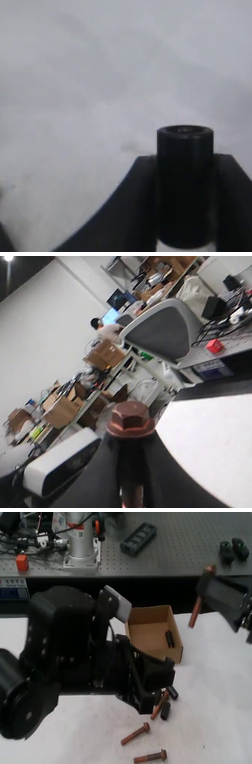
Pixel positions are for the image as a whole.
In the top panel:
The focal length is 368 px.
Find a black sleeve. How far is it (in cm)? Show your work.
Pixel: (185, 200)
Edges: (185, 125), (188, 249)
Span in pixels = sqrt((188 - 185)^2 + (249 - 125)^2) = 124 px
Actual span ≈ 3.5 cm
Distance = focal length * actual span / span in pixels = 368 * 3.5 / 124 = 10.4 cm
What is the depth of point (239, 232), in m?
0.075
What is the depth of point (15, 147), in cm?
33.8
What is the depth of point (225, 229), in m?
0.092
